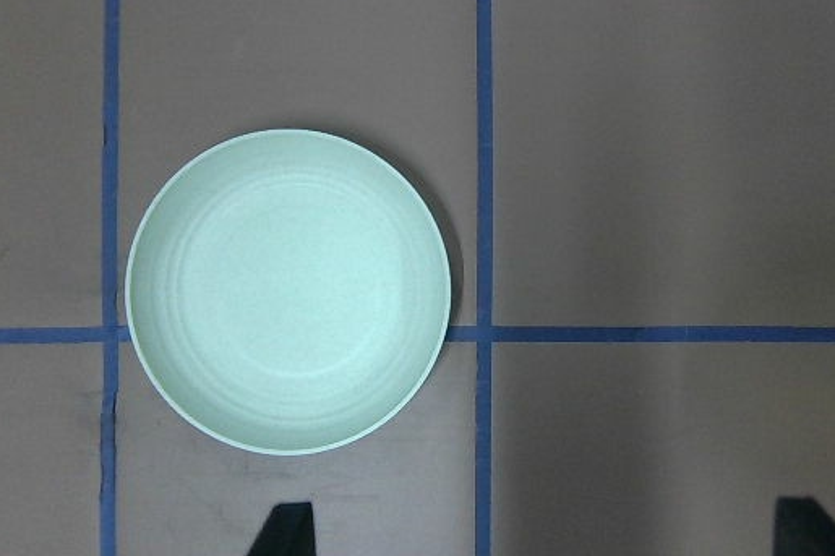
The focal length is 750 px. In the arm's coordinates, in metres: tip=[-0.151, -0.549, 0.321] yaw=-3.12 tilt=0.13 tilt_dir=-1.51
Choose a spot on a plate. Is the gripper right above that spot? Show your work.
Plate: pixel (287, 294)
Where the gripper would land: (503, 346)
Offset right in the picture ≈ -0.140 m
Offset up in the picture ≈ 0.035 m
Picture right, in the arm's axes = (cos(yaw), sin(yaw)) = (cos(-3.12), sin(-3.12)) = (-1.000, -0.022)
Picture up, in the arm's axes = (-sin(yaw), cos(yaw)) = (0.022, -1.000)
Move = offset right × picture right + offset up × picture up = -0.140 × (-1.000, -0.022) + 0.035 × (0.022, -1.000) = (0.141, -0.032) m
New position = tip + move = (-0.151, -0.549) + (0.141, -0.032) = (-0.010, -0.581) m
Length of the move = √(0.141² + (-0.032)²) = 0.145 m
Lined up (within 0.02 m)? 0.145 ≥ 0.02, so no
